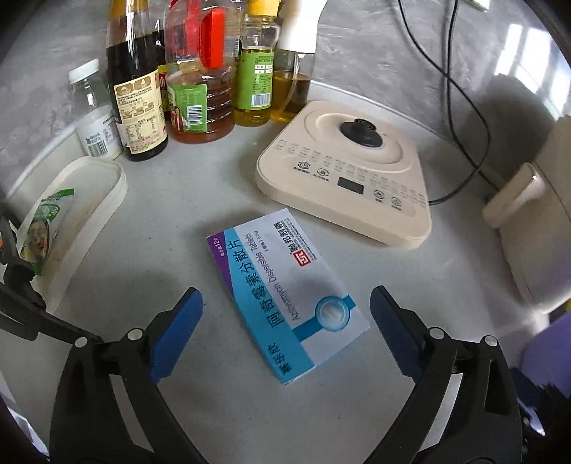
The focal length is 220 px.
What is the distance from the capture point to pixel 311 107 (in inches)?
10.71

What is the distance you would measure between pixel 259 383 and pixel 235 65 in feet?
0.98

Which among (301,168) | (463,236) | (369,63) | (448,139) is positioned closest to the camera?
(301,168)

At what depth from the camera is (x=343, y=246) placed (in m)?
0.18

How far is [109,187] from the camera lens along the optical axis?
0.16 metres

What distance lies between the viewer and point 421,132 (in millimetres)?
275

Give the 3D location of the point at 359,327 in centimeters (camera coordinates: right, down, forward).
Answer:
(4.5, 5.9, 11.8)

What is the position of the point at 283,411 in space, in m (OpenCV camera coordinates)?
(-0.001, 0.111, 0.100)

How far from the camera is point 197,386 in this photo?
0.10 meters

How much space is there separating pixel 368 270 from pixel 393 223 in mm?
44

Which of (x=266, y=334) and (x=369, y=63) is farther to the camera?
(x=369, y=63)

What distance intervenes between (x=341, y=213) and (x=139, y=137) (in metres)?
0.22

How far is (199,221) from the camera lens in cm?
17.3

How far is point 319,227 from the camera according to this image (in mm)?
184

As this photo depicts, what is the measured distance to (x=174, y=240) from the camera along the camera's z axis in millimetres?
159

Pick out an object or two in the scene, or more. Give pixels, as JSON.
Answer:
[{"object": "green wrapper", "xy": [39, 228]}, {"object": "white tray", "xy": [86, 221]}]

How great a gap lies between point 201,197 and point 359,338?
174 millimetres

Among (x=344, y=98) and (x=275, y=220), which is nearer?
(x=275, y=220)
